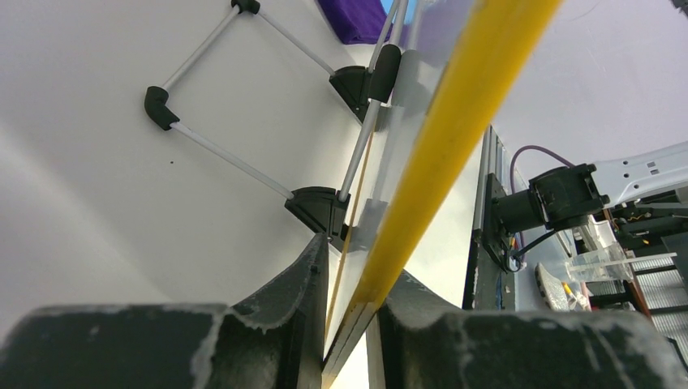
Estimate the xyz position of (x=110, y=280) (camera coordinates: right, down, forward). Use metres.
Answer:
(-0.106, 0.038, 0.154)

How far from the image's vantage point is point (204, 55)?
0.238 m

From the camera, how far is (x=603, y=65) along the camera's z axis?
26.19 inches

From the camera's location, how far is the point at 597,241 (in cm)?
132.3

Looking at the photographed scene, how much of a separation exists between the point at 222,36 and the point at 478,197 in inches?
17.32

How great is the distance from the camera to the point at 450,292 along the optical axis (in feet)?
1.267

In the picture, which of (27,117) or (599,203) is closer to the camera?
(27,117)

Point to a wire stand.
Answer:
(227, 159)

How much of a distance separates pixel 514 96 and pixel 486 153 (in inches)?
6.90

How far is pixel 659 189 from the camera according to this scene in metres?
0.452

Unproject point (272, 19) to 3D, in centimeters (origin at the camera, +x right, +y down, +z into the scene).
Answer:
(-6.8, -15.5, 30.6)

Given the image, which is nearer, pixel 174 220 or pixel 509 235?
pixel 174 220

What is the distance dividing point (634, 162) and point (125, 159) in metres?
0.570

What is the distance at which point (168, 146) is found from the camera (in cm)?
19.6

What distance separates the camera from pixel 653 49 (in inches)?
24.65

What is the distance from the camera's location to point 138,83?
0.640ft

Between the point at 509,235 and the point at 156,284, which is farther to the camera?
the point at 509,235

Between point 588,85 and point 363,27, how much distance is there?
0.543 metres
